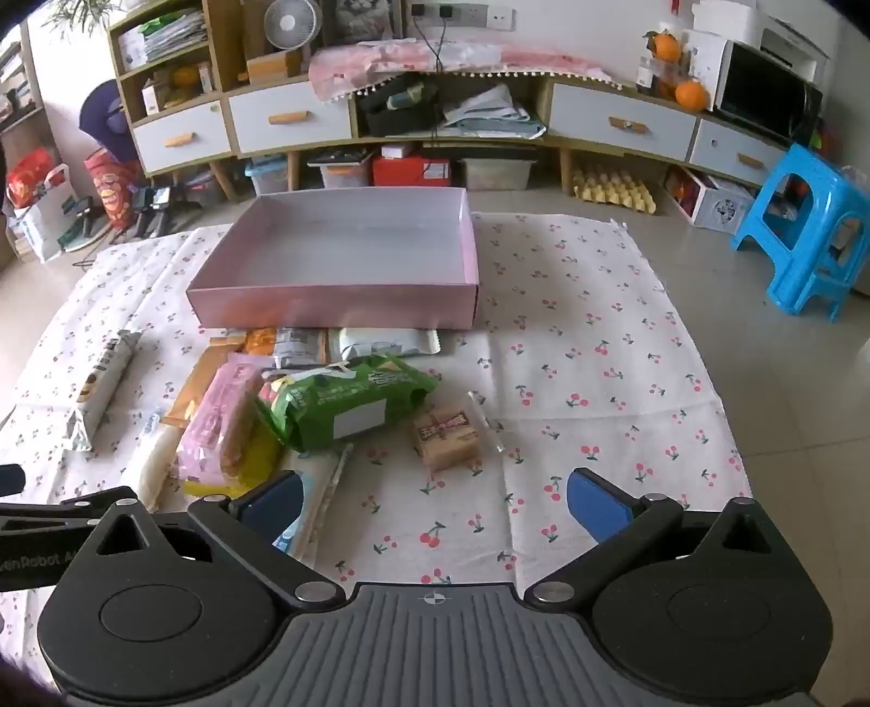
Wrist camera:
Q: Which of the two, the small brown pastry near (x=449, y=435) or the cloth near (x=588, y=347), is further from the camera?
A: cloth
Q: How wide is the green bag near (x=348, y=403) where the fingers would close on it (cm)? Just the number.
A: 5
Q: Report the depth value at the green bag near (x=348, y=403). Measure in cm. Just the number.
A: 24
